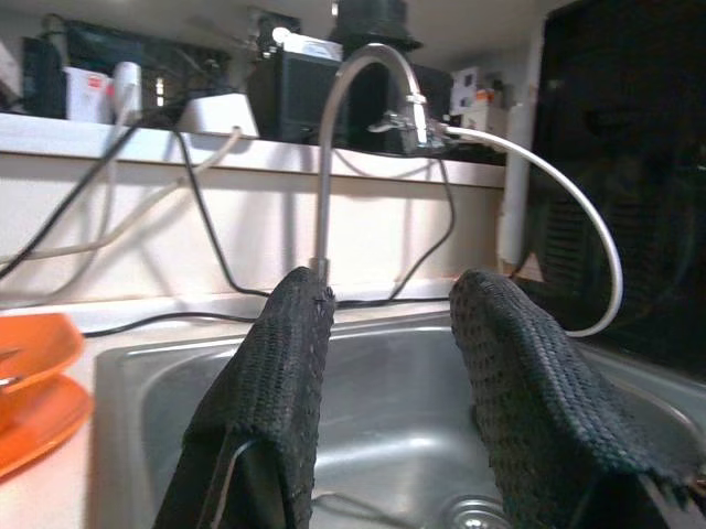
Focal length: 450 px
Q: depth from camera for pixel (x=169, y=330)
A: Somewhere near 551 millimetres.
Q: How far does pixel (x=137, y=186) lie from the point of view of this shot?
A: Depth: 525 millimetres.
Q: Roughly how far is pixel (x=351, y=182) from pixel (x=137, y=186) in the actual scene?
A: Best guess: 289 millimetres.
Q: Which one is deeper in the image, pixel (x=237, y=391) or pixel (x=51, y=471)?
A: Probably pixel (x=51, y=471).
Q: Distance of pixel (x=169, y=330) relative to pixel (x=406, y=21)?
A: About 634 millimetres apart.
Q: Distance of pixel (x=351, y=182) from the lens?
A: It's 664 millimetres away.
